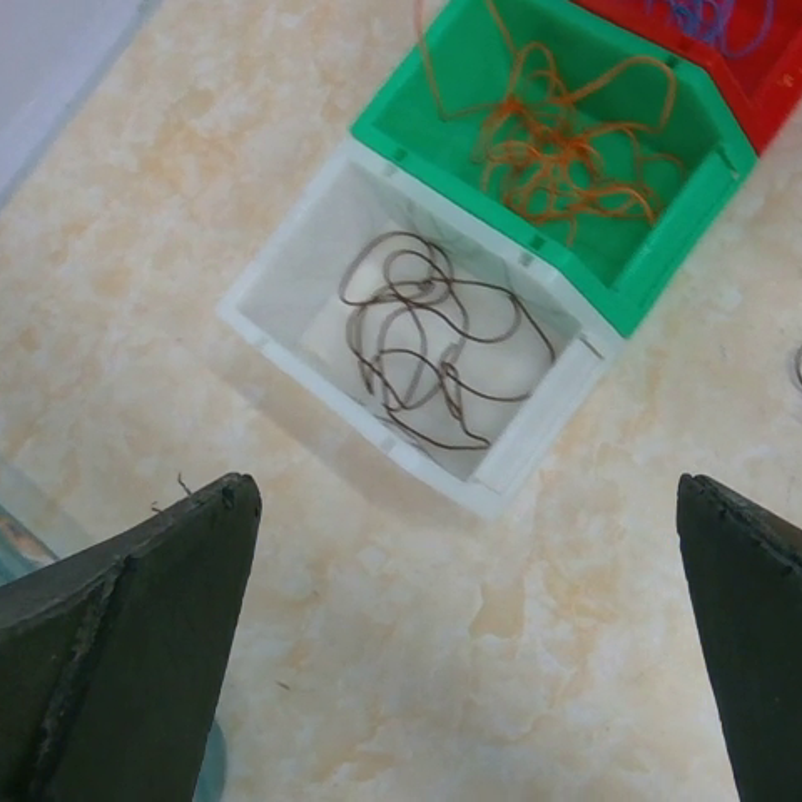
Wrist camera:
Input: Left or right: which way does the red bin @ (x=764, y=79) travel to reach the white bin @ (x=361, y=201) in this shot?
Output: Left
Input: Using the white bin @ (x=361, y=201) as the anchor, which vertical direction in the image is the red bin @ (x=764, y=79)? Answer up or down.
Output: Up
